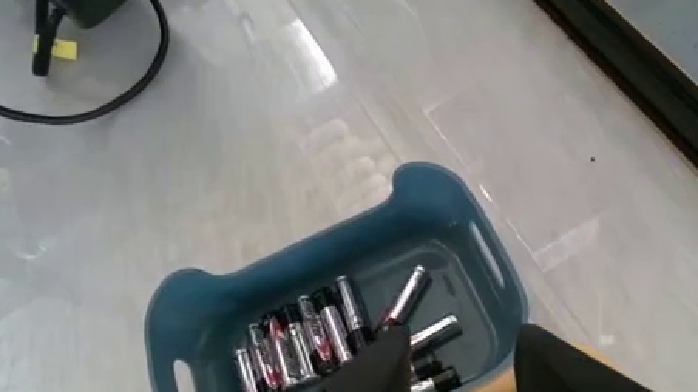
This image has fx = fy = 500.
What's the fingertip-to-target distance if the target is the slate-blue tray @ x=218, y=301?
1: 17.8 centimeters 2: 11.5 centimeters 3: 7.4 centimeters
1
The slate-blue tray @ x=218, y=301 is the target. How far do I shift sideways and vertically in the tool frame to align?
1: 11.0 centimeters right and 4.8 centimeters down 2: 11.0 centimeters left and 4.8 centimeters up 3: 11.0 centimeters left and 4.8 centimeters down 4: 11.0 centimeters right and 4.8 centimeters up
3
